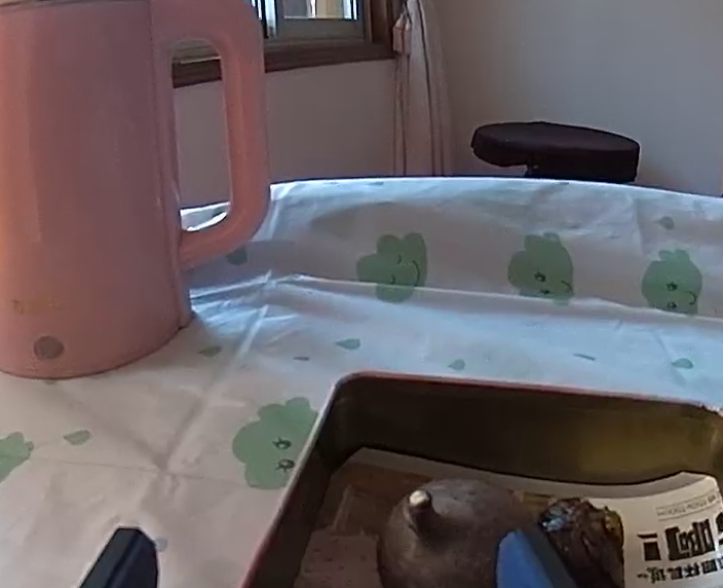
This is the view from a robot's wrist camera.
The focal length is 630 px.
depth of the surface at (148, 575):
10 cm
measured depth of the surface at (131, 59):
29 cm
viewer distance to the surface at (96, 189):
30 cm
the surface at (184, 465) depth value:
25 cm
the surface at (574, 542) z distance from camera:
16 cm
